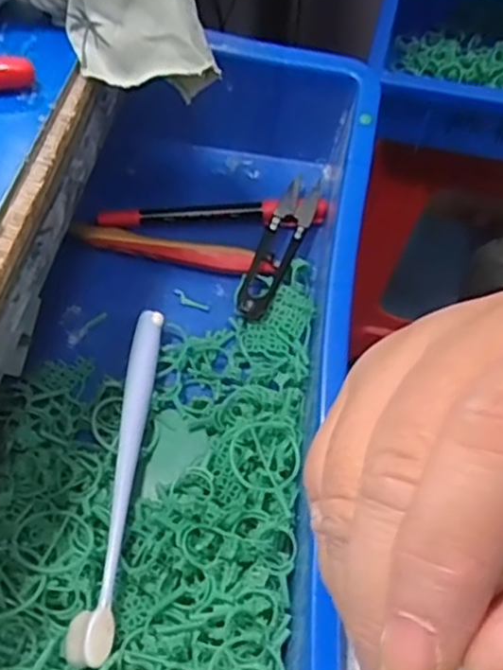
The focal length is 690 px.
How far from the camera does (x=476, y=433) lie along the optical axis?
0.334 feet

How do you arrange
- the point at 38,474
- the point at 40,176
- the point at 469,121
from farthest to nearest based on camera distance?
the point at 469,121 > the point at 38,474 > the point at 40,176

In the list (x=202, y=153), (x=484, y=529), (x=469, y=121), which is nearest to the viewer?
(x=484, y=529)

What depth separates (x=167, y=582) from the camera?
31.7 centimetres

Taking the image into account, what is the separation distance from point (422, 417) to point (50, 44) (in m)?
0.250

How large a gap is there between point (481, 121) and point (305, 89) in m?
0.262

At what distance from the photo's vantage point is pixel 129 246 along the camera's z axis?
0.408m

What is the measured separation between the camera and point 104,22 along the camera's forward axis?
0.947 ft

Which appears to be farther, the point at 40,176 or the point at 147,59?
the point at 147,59

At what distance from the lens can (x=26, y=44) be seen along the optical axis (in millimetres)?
296

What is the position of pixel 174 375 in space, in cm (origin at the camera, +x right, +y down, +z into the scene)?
(-4.3, 2.2, 37.8)

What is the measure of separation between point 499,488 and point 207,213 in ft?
1.143

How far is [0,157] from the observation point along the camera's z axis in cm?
26.6

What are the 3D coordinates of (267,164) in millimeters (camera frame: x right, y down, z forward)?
(9, -109, 459)

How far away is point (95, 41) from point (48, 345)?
161 millimetres

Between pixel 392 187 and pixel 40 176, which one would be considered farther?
pixel 392 187

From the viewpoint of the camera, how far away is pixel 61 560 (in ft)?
0.995

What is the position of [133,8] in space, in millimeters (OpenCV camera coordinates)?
(-48, -130, 287)

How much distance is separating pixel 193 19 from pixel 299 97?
126 millimetres

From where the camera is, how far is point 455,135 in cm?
63.7

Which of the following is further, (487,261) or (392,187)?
(392,187)

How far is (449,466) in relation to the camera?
0.102 meters

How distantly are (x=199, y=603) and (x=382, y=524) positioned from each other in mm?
224
